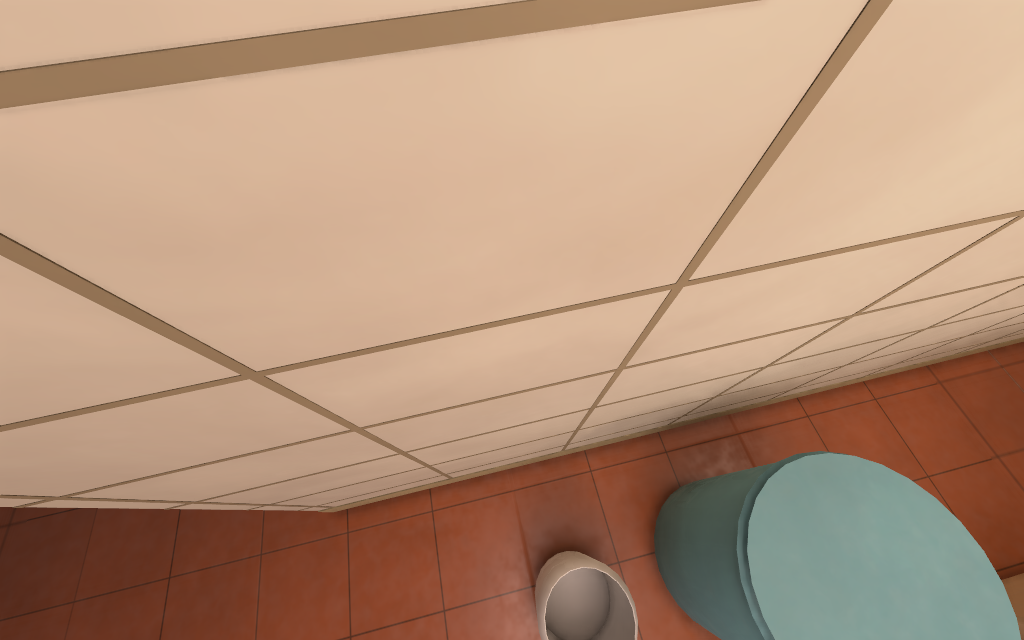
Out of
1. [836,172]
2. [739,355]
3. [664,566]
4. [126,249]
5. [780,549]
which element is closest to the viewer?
[126,249]

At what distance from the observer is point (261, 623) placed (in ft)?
4.005

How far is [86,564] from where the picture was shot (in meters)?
1.303

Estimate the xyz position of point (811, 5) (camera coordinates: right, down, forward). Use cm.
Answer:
(12.6, -13.2, 15.8)

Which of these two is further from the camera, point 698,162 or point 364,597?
point 364,597

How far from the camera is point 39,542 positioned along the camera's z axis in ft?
4.382

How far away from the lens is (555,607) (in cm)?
122.4

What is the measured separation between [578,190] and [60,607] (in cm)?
211.4

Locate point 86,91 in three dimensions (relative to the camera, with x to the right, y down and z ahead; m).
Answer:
(-0.144, -0.077, 0.127)

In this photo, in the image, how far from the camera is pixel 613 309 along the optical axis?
382mm

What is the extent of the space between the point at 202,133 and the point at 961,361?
2491 mm

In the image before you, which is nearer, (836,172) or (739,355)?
(836,172)

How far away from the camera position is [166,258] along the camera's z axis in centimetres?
19.8

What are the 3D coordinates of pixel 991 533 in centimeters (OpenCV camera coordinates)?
(165.9, 73.9, 130.3)

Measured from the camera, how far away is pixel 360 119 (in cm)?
15.7

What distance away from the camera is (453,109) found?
16.3cm

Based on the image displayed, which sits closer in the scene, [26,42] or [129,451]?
[26,42]

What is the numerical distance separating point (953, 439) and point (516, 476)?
1.683 metres

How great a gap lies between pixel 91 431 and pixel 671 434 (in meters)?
1.549

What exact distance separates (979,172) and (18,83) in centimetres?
57.6

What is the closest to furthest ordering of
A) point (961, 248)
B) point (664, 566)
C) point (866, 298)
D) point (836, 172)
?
point (836, 172), point (961, 248), point (866, 298), point (664, 566)

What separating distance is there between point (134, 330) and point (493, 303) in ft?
0.788

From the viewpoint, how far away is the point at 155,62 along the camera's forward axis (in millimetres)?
125
